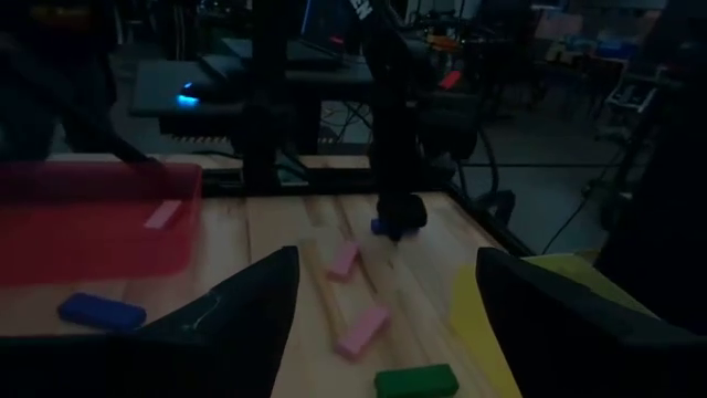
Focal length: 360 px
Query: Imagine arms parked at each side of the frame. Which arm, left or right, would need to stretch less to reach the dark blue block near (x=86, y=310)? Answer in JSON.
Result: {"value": "left"}
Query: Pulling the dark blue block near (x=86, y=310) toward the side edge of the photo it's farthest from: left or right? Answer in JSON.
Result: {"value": "right"}
